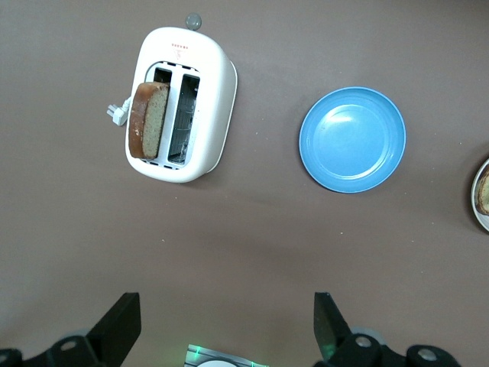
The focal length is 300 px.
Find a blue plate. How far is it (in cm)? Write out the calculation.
Location: (352, 139)
Edge pixels: (299, 139), (405, 139)
Span in the image = 405 − 299 = 106 px
Actual span ≈ 19.7 cm
Distance from the camera = focal length × actual span / span in the image = 300 × 19.7 / 106 = 55.8 cm
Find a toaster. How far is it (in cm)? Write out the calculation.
Location: (180, 57)
Edge pixels: (165, 181), (195, 31)
Span in the image = √((195 − 165)² + (181 − 31)²) = 153 px
Actual span ≈ 21.6 cm
Distance from the camera = focal length × actual span / span in the image = 300 × 21.6 / 153 = 42.4 cm
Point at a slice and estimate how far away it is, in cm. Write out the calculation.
Location: (150, 99)
Edge pixels: (140, 157), (153, 82)
Span in the image = √((153 − 140)² + (157 − 82)²) = 76 px
Actual span ≈ 9.8 cm
Distance from the camera = focal length × actual span / span in the image = 300 × 9.8 / 76 = 38.7 cm
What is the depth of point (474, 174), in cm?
57.5
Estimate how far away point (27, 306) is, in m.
0.701
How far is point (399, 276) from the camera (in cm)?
62.5
